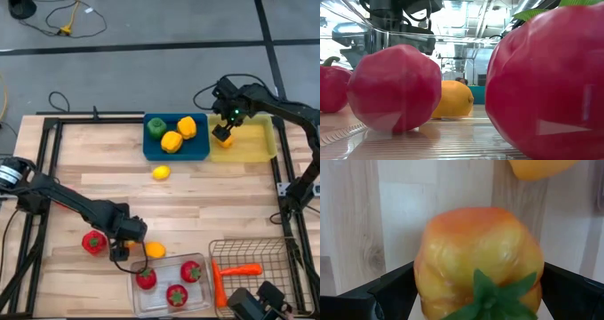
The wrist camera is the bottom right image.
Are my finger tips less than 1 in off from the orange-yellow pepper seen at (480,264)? no
